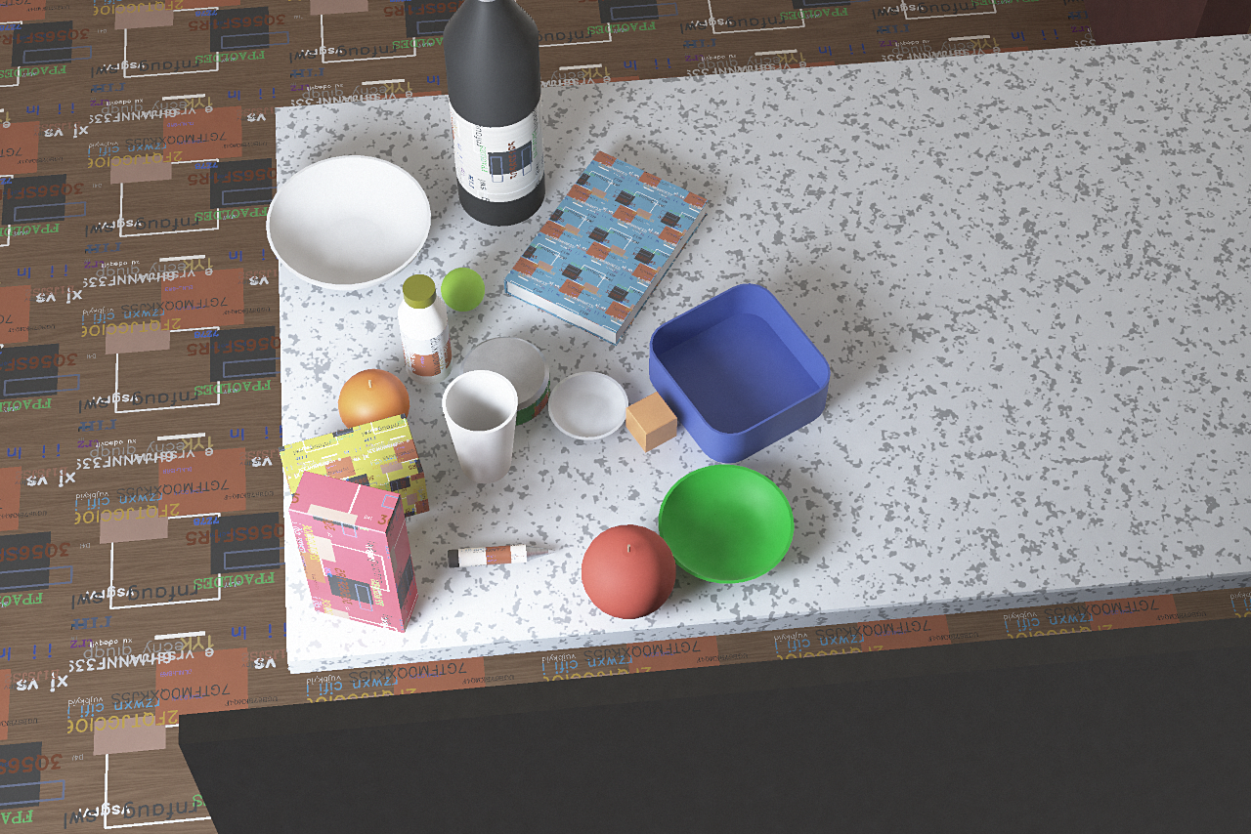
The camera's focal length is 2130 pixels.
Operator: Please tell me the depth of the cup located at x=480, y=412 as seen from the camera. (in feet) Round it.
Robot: 6 ft.
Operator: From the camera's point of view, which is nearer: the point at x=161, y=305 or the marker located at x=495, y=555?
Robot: The nearer one is the marker located at x=495, y=555.
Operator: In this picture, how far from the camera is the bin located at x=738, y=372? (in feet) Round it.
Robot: About 7 ft from the camera.
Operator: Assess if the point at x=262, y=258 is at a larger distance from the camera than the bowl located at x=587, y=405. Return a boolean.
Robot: True
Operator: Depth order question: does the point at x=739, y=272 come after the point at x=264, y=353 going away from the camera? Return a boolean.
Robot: False
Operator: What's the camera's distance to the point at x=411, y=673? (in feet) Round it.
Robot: 9 ft, roughly.
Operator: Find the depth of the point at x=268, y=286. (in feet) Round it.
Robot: 10 ft, roughly.
